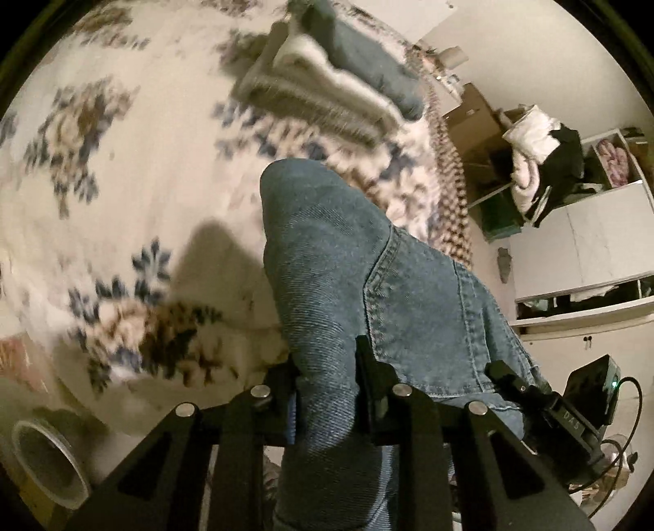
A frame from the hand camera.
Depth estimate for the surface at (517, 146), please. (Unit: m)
roughly 1.145 m
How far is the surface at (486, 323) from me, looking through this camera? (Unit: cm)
roughly 21.7 cm
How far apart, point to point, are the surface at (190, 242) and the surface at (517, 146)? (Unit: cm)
roughly 186.7 cm
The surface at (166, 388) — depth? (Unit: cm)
roughly 19.9 cm
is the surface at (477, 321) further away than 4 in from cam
yes
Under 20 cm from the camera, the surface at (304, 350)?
yes
